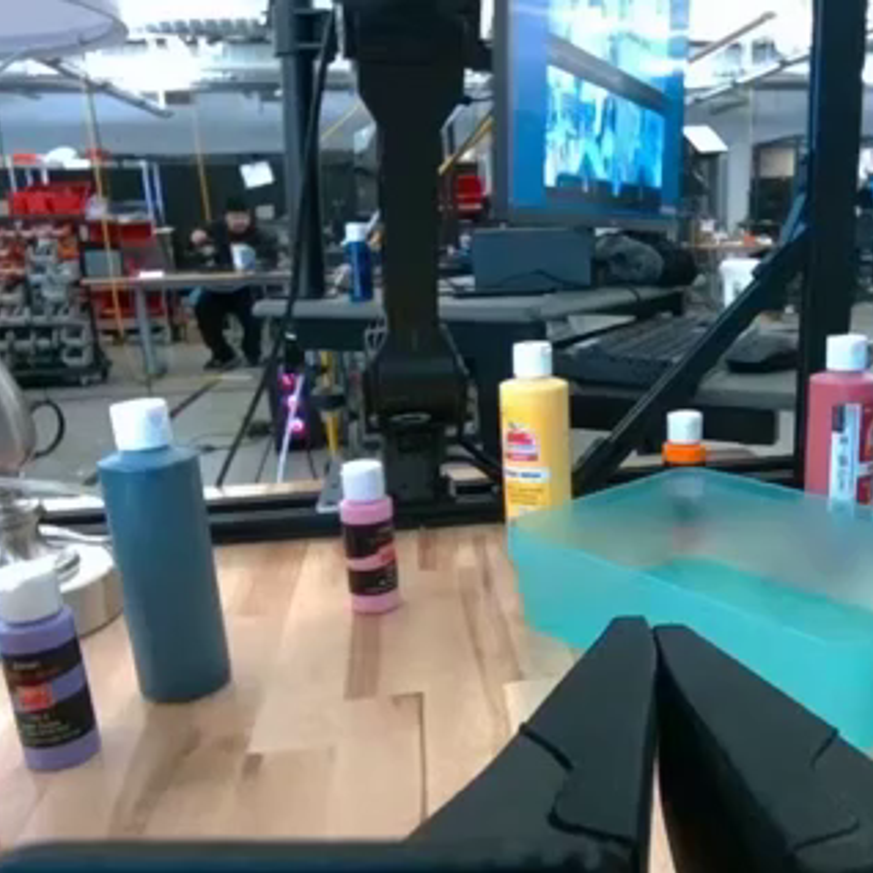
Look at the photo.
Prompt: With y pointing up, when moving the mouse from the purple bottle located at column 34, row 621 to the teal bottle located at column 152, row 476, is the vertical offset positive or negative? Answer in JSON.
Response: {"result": "positive"}

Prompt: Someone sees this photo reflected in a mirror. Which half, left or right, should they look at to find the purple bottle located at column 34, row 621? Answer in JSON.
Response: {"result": "right"}

